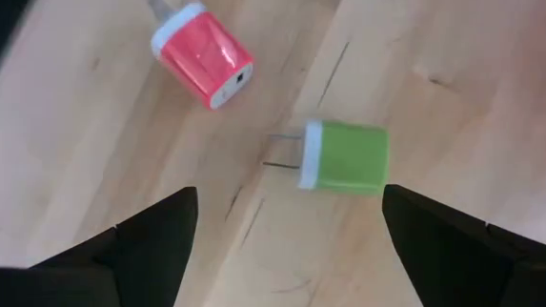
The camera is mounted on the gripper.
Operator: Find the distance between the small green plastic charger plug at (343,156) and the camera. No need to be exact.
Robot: 13 centimetres
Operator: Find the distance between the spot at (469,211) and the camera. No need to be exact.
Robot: 15 centimetres
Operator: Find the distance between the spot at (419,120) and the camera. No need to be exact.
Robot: 16 centimetres
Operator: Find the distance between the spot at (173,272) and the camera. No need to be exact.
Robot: 9 centimetres
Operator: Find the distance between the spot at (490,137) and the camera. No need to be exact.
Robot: 16 centimetres
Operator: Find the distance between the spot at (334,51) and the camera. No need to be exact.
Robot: 16 centimetres
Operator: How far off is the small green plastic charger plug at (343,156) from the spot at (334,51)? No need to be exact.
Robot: 6 centimetres
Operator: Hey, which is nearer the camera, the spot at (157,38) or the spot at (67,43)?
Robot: the spot at (157,38)
